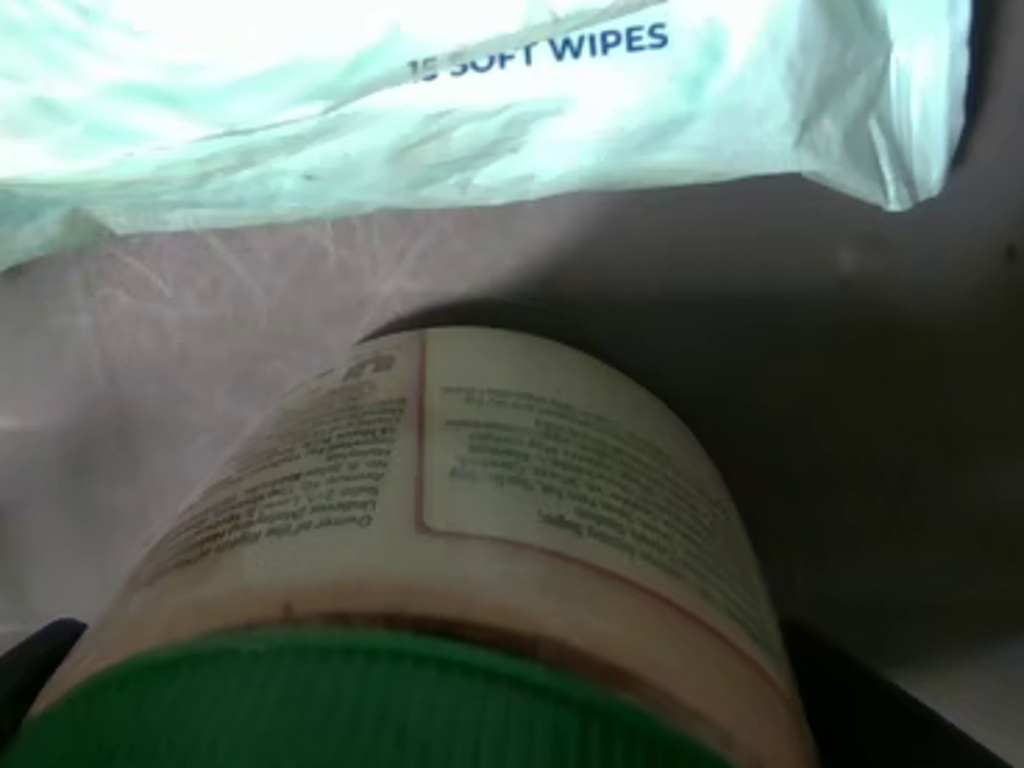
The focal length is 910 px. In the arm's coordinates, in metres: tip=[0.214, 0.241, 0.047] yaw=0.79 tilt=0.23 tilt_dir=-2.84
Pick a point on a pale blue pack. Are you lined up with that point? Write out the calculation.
Pale blue pack: at (62, 48)
Where the gripper would land: (447, 524)
Error right in the picture: about -0.036 m
Error up in the picture: about 0.062 m
Picture right, in the arm's axes = (cos(yaw), sin(yaw)) = (cos(0.79), sin(0.79)) = (0.704, 0.710)
Picture up, in the arm's axes = (-sin(yaw), cos(yaw)) = (-0.710, 0.704)
Move = error right * picture right + error up * picture up = -0.036 * (0.704, 0.710) + 0.062 * (-0.710, 0.704) = (-0.069, 0.018) m
Target = tip + move = (0.214, 0.241) + (-0.069, 0.018) = (0.145, 0.259) m
Distance to move = sqrt((-0.069)^2 + 0.018^2) = 0.071 m
Lined up (within 0.02 m)? 0.071 >= 0.02, so no
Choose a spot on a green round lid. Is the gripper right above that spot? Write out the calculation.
Green round lid: at (274, 741)
Where the gripper would land: (447, 524)
Error right in the picture: about -0.001 m
Error up in the picture: about 0.023 m, ignoring height (the point only appears below the landing spot because of the viewpoint)
Picture right, in the arm's axes = (cos(yaw), sin(yaw)) = (cos(0.79), sin(0.79)) = (0.704, 0.710)
Picture up, in the arm's axes = (-sin(yaw), cos(yaw)) = (-0.710, 0.704)
Move = error right * picture right + error up * picture up = -0.001 * (0.704, 0.710) + 0.023 * (-0.710, 0.704) = (-0.017, 0.015) m
Target = tip + move = (0.214, 0.241) + (-0.017, 0.015) = (0.197, 0.256) m
Distance to move = sqrt((-0.017)^2 + 0.015^2) = 0.023 m
Lined up (within 0.02 m)? 0.023 >= 0.02, so no
